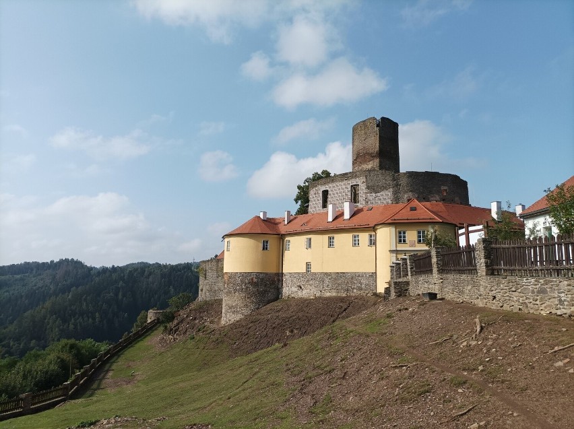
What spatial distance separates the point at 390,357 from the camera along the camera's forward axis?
14.0 m

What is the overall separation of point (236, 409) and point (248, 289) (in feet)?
90.1

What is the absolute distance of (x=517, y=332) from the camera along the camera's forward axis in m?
12.6

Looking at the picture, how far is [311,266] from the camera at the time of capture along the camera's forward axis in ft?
132

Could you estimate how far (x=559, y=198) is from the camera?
2128cm

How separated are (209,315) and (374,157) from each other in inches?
1044

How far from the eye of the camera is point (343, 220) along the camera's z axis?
4009 centimetres

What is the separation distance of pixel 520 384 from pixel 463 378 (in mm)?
1341

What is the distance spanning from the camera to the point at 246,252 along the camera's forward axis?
4312 cm

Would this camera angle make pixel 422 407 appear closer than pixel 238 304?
Yes

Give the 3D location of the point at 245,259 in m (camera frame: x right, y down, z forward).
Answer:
(-4.24, 4.62, 42.94)

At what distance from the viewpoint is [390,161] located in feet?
163

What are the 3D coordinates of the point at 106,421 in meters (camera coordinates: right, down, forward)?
(-7.98, 9.13, 18.52)

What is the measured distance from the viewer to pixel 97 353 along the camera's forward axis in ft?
169

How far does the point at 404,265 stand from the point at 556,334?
17.0 meters

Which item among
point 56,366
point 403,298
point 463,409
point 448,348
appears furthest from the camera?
point 56,366

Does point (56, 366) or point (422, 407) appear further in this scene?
point (56, 366)

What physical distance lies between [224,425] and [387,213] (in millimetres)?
28018

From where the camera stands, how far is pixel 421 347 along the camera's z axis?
14.1 m

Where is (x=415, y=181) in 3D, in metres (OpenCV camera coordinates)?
(13.57, -3.49, 44.34)

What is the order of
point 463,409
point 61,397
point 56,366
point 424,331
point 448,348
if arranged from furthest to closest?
1. point 56,366
2. point 61,397
3. point 424,331
4. point 448,348
5. point 463,409

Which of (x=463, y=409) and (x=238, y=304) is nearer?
(x=463, y=409)

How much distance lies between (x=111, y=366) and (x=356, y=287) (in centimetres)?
2474
